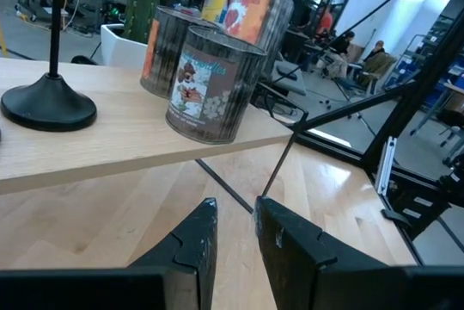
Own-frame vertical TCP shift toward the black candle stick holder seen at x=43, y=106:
up
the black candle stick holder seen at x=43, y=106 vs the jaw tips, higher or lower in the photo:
higher
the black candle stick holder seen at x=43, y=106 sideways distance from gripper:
left: 135 millimetres
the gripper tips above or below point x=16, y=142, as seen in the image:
below
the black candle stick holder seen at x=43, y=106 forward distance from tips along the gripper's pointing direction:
111 millimetres
